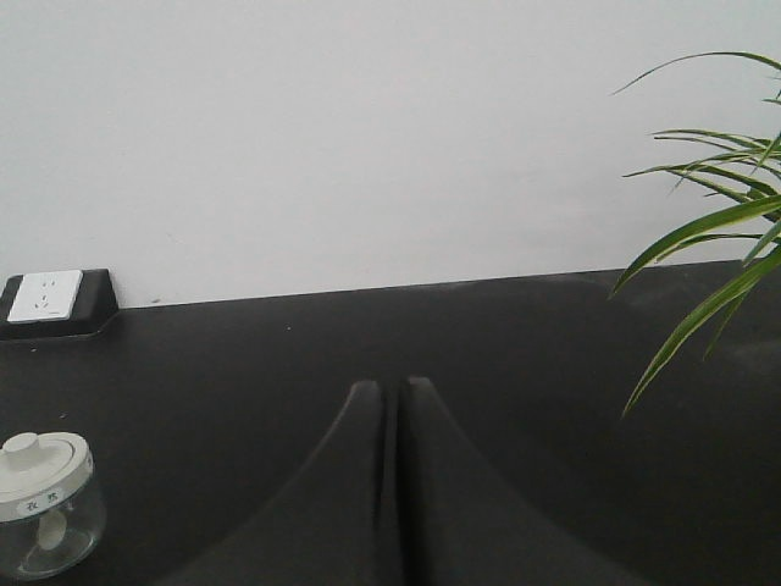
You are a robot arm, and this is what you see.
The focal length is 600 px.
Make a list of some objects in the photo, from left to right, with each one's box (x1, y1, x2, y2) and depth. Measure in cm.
- glass jar: [0, 432, 106, 580], 42.9 cm
- black power strip: [0, 269, 118, 341], 87.0 cm

